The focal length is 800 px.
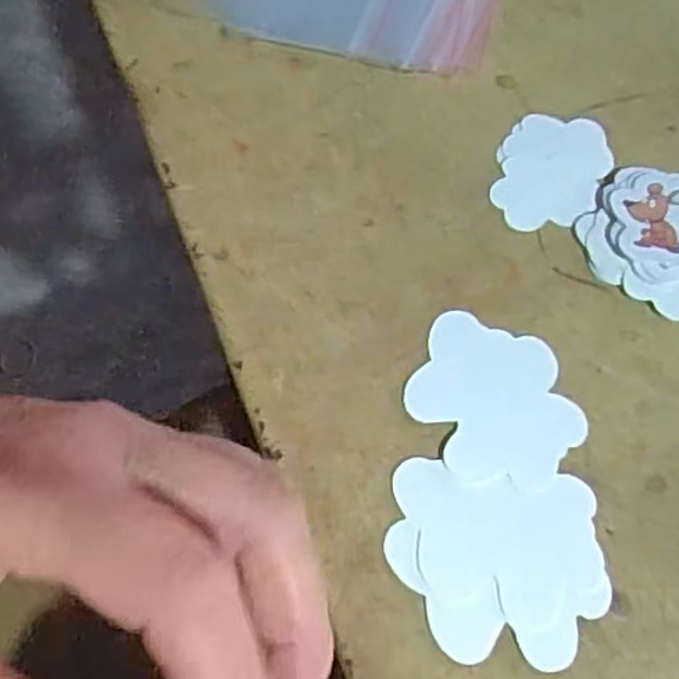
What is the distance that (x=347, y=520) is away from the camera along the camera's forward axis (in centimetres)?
25.0

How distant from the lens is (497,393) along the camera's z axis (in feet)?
0.876

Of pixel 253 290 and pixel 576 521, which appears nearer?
pixel 576 521

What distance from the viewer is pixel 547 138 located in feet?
1.045

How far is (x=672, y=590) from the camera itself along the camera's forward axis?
0.241 metres

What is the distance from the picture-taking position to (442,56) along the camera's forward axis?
0.334 metres

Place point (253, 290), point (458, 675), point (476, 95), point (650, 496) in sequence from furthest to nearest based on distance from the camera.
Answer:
point (476, 95), point (253, 290), point (650, 496), point (458, 675)

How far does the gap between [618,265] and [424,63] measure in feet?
0.392

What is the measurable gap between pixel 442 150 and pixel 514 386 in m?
0.106

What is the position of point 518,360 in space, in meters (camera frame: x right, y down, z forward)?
(0.061, 0.007, 0.273)

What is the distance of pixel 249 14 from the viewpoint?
1.156 ft

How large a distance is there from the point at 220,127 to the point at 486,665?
0.219 m

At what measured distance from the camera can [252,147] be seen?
31.6cm

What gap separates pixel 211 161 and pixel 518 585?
7.46 inches

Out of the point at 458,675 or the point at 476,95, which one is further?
the point at 476,95

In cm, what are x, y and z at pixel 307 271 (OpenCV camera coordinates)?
(-1.2, -2.5, 29.2)

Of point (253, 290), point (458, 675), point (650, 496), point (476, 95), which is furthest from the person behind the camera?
point (476, 95)

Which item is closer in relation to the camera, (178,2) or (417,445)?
(417,445)

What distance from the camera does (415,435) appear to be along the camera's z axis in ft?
0.859

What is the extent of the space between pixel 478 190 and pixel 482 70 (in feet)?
0.207

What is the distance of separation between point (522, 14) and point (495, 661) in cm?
26.9

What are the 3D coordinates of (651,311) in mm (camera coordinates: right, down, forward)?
(110, -10, 282)

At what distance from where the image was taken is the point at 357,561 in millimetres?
245
